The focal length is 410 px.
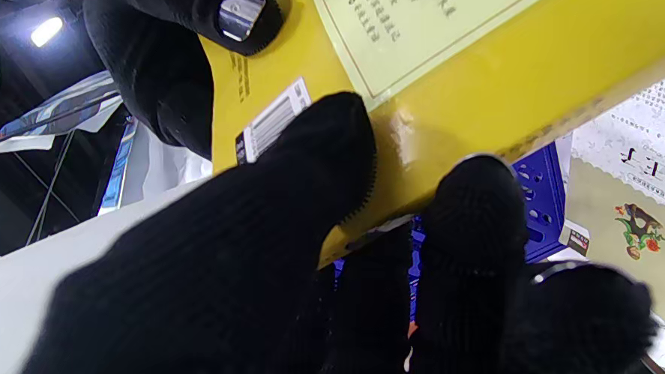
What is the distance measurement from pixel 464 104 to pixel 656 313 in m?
0.331

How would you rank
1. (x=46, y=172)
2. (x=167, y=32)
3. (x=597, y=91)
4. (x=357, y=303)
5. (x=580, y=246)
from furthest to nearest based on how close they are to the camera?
(x=46, y=172)
(x=580, y=246)
(x=167, y=32)
(x=357, y=303)
(x=597, y=91)

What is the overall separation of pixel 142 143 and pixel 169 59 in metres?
3.091

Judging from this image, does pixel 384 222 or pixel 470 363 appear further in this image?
pixel 384 222

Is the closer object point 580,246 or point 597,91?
point 597,91

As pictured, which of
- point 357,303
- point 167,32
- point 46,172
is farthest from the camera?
point 46,172

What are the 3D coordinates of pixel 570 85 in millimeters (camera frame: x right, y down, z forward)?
(49, -21, 82)

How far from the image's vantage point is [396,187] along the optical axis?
0.106 metres

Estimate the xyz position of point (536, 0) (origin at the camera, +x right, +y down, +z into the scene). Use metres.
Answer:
(0.044, -0.040, 0.089)

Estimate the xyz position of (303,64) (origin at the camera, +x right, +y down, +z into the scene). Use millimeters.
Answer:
(-9, -38, 133)

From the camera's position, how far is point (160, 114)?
0.585 ft

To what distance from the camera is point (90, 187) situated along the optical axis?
5050 mm

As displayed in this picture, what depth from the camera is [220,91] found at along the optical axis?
0.156 meters

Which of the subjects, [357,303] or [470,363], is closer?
[470,363]

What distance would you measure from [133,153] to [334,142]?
303.4 cm

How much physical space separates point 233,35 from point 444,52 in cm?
7.2

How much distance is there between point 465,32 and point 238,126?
0.080m

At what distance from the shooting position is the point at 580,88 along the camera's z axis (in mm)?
81

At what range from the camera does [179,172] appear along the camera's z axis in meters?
2.617

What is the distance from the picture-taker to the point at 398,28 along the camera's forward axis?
0.112 meters

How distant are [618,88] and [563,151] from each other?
0.322m

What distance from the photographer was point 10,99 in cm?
444.8

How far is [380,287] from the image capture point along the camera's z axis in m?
0.129
